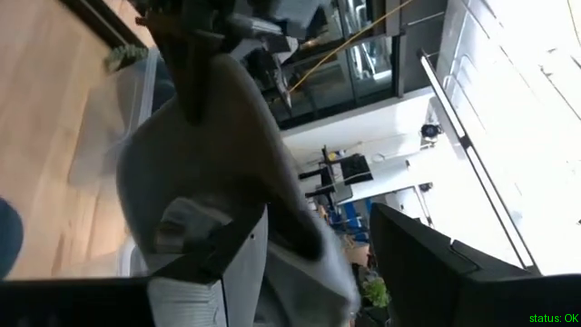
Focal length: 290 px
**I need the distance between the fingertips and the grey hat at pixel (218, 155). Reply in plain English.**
Around 11.5 centimetres, I'd say.

